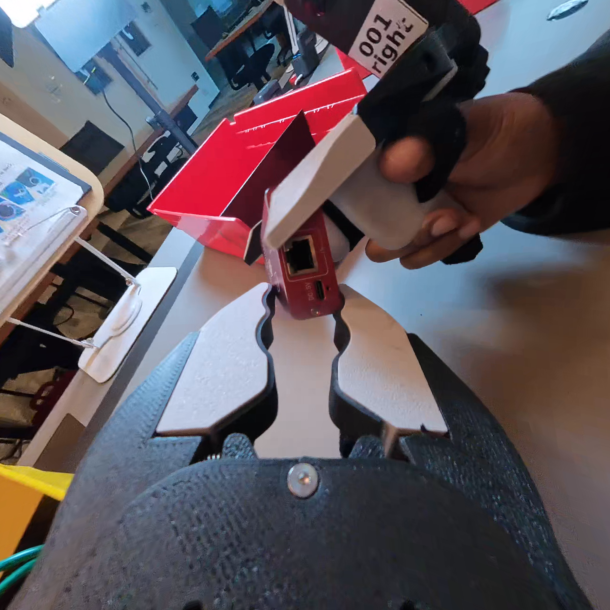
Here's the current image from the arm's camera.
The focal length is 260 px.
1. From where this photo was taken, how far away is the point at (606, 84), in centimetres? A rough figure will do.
That's 13 centimetres.
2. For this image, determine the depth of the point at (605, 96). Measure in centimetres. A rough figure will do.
Estimated at 13 centimetres.
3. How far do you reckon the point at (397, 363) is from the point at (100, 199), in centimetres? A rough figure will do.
About 52 centimetres.
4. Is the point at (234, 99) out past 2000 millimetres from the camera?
Yes.
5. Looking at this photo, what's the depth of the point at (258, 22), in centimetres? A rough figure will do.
Roughly 234 centimetres.
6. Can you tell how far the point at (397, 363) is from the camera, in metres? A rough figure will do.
That's 0.08 metres.
